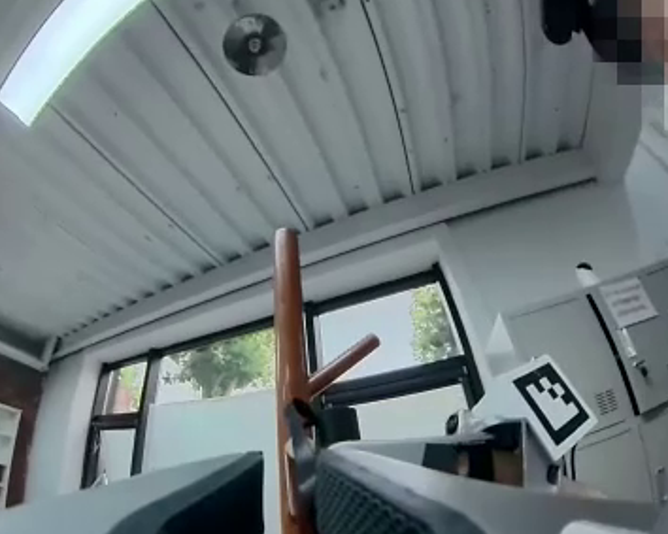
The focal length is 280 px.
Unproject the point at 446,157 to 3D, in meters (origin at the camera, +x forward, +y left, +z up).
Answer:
(1.688, -0.683, 0.674)

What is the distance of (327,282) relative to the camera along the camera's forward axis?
78.27 inches

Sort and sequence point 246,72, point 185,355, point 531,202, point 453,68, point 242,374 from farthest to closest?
point 185,355
point 242,374
point 531,202
point 453,68
point 246,72

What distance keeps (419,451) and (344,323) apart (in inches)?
75.55

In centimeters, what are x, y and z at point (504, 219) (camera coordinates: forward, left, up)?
(172.4, -108.7, 32.3)

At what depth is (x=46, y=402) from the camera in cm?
217.8

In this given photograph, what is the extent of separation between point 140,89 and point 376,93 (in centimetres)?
112.7

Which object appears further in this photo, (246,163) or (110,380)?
(110,380)

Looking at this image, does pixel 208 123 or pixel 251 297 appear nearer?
pixel 208 123

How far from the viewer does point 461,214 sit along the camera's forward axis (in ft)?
5.866

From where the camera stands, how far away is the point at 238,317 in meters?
2.162

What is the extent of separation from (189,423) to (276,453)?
856 mm

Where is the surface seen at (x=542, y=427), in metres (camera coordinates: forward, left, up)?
(0.139, -0.132, -0.092)

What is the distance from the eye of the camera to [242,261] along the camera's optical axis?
2056 millimetres

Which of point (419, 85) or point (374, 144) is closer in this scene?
point (419, 85)

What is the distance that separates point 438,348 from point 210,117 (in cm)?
183.1

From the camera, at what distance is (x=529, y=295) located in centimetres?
143.5

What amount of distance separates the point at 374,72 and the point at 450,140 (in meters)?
0.604

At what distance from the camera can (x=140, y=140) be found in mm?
1283

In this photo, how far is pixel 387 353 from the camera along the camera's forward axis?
180.3cm

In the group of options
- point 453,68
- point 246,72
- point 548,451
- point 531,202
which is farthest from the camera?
point 531,202

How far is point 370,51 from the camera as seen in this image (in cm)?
118.8

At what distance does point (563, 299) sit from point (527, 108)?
119.5cm
